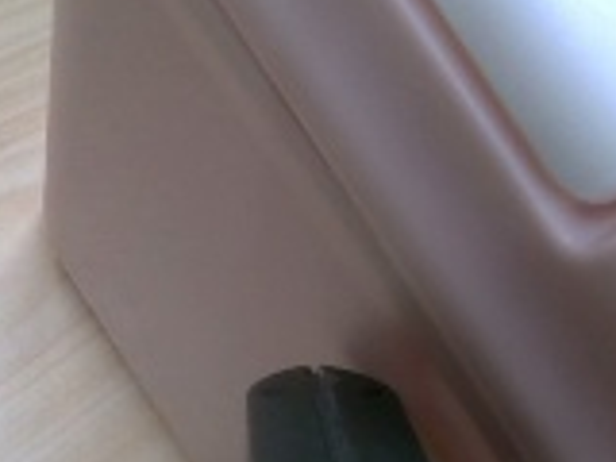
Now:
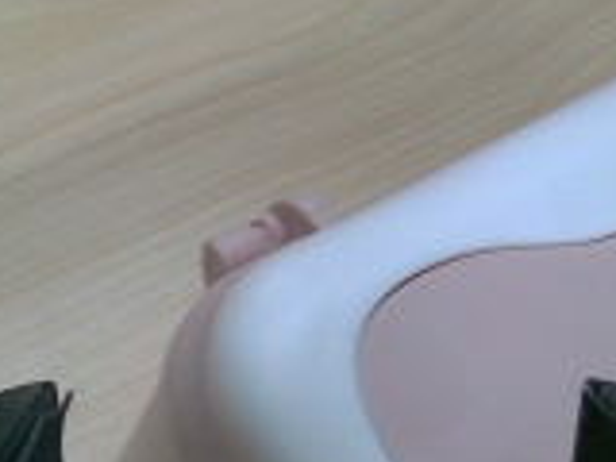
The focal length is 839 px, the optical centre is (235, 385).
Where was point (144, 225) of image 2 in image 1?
out of view
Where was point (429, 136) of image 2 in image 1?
out of view
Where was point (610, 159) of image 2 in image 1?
out of view
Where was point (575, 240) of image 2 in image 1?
out of view
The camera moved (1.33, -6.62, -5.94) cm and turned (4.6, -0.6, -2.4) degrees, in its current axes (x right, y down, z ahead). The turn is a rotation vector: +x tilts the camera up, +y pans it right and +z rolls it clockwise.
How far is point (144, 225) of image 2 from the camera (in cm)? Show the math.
Same point in image 1: out of view, so can't triangulate
Depth: about 30.4 cm
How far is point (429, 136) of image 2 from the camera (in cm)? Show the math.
Same point in image 1: out of view, so can't triangulate
Depth: about 35.2 cm
